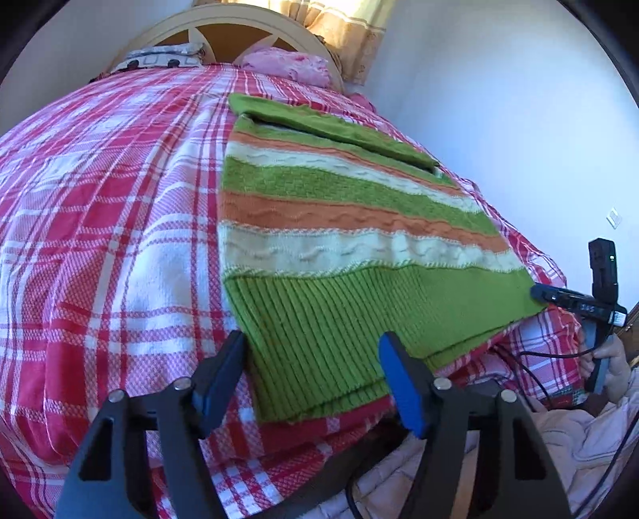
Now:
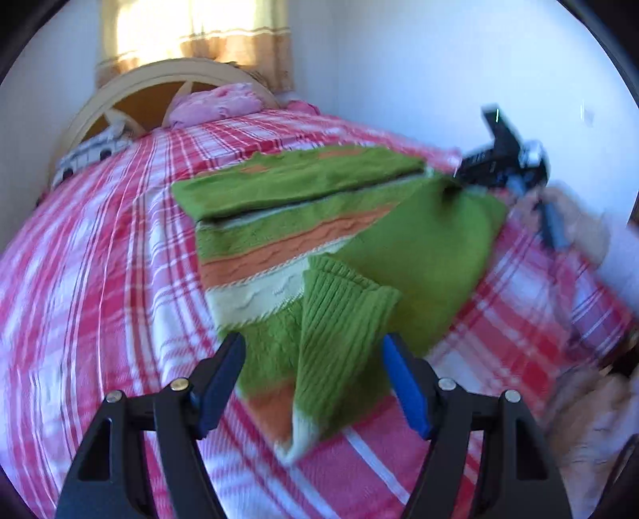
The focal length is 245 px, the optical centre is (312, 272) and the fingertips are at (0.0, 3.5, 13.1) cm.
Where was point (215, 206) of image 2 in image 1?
[260, 110]
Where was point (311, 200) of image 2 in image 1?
[333, 139]
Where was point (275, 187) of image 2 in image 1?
[309, 122]
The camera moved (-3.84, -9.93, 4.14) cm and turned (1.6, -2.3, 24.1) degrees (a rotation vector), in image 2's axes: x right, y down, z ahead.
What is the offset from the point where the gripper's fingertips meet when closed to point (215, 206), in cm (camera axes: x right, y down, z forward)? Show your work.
Match in image 1: (260, 110)
Lens distortion: too large to triangulate
Depth ≈ 26.1 cm
Right of the camera ≈ -11.2 cm
Down from the camera ≈ -7.7 cm
Offset = (right, down, depth) - fingertips = (-11.2, -7.7, 26.1) - (0.0, 3.5, 13.1) = (-11.2, -11.2, 13.0) cm
Between the fingers? no
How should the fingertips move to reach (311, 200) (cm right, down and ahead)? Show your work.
Match in image 1: (333, 139)
Lens distortion: too large to triangulate
Depth ≈ 29.0 cm
Right of the camera ≈ -0.2 cm
Down from the camera ≈ -8.8 cm
Offset = (right, down, depth) - fingertips = (-0.2, -8.8, 29.0) - (0.0, 3.5, 13.1) = (-0.2, -12.3, 15.9) cm
Between the fingers? no
